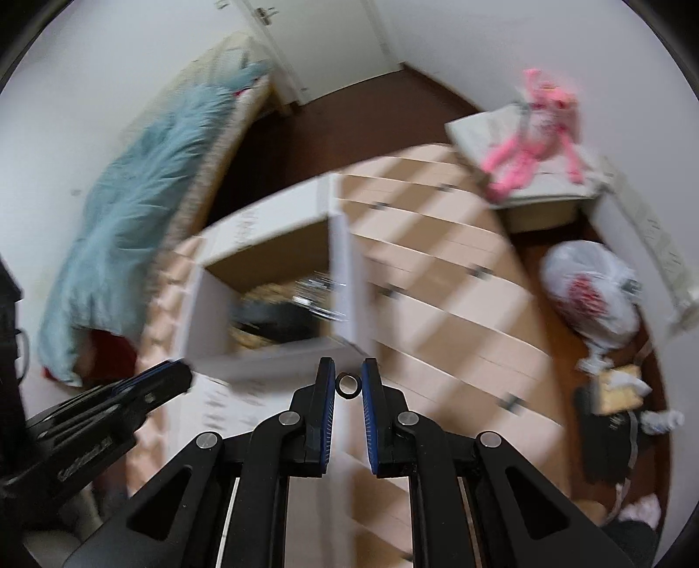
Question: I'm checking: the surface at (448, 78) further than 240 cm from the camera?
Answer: No.

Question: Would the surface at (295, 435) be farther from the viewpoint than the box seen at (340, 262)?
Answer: No.

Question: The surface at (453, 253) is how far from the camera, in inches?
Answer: 9.7 in.

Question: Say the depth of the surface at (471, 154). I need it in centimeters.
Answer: 64.4 cm.

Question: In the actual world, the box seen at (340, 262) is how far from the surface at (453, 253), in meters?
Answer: 0.120 m.

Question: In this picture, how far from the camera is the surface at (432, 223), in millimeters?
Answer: 271 mm.

